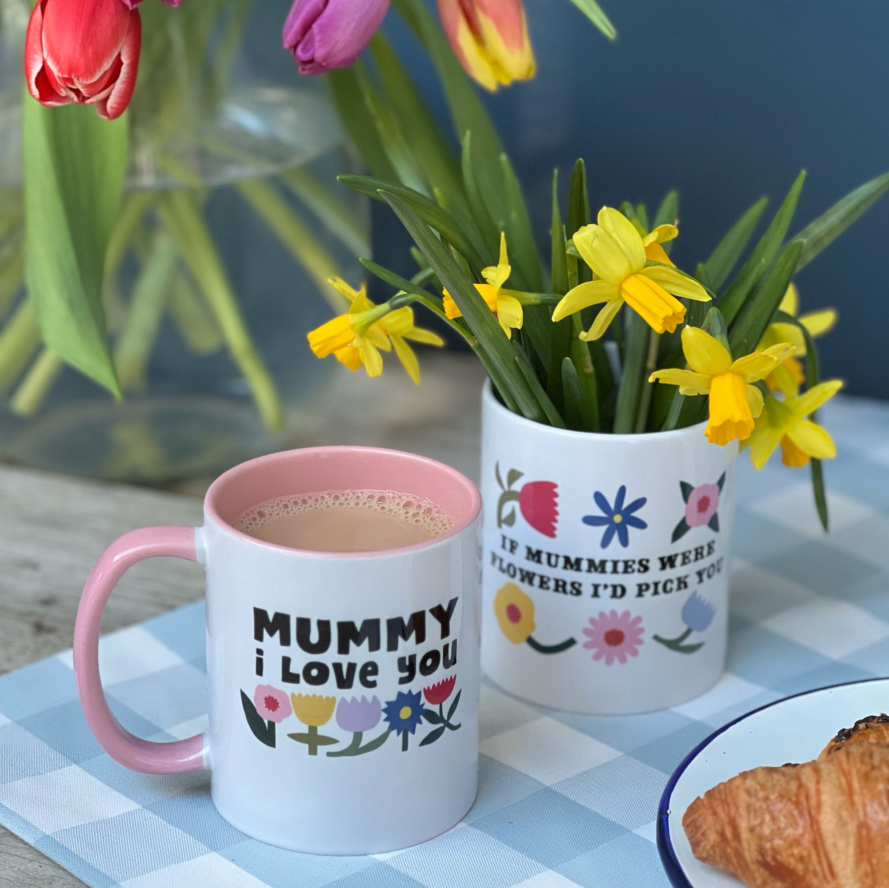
Input: What is the depth value of the white mug used as vase seen at [603, 564] (millimeters)?
Output: 624 millimeters
Input: Say which is more distant from the camera: the spot at pixel [197, 389] or the pink mug handle seen at [90, 655].
Output: The spot at pixel [197, 389]
Input: Tell me: the mug with tea seen at [322, 650] or the spot at pixel [21, 463], which is nearer the camera?
Output: The mug with tea seen at [322, 650]
Input: is the bunch of daffodils seen at [607, 307] closer than 300 millimeters to the camera
True or false?
Output: False
